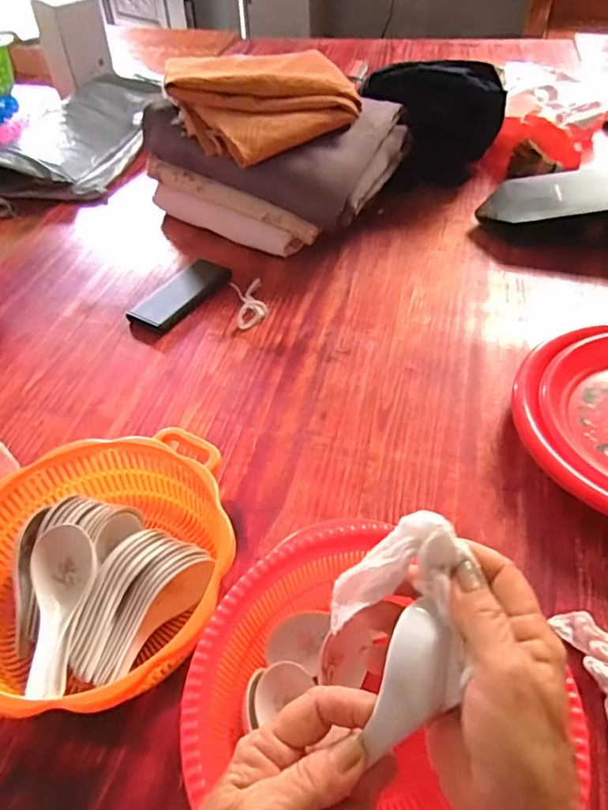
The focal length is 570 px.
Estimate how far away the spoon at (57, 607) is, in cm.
42.5
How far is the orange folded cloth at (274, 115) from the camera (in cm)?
81.5
